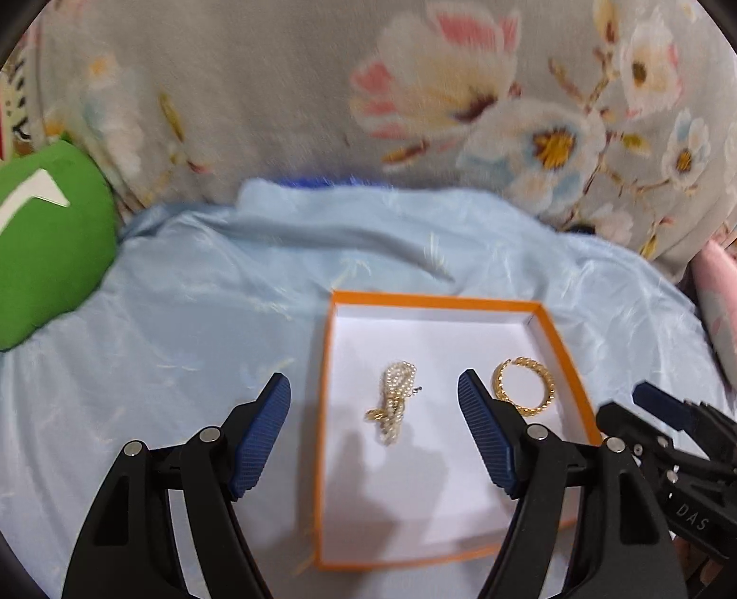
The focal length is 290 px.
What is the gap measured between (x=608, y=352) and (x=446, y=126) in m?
0.320

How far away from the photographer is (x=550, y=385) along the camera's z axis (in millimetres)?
218

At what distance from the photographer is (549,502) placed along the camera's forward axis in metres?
0.045

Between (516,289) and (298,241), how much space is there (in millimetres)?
244

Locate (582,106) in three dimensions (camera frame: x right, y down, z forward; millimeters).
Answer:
(262, -236, 225)

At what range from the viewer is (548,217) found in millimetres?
385

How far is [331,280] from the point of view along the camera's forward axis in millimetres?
290

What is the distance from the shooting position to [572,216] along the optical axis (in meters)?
0.384

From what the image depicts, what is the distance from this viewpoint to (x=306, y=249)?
30.2 cm

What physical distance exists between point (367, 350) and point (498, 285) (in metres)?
0.162

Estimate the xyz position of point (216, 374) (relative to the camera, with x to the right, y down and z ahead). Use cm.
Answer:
(-12.0, 5.9, 20.3)

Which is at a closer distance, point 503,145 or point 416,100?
point 416,100

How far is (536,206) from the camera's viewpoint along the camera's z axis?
0.363m

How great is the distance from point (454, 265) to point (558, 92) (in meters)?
0.254

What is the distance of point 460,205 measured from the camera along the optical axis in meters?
0.324

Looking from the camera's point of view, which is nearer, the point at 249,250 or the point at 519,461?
the point at 519,461

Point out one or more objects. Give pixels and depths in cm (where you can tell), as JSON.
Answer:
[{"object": "blue cloth", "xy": [182, 321], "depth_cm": 23.1}, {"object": "grey floral blanket", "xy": [325, 107], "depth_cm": 26.6}, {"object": "orange box", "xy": [327, 416]}, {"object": "open gold chain bangle", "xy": [524, 385]}, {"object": "green cushion", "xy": [44, 255]}]

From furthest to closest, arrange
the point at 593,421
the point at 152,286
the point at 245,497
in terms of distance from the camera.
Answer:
the point at 152,286 > the point at 593,421 > the point at 245,497
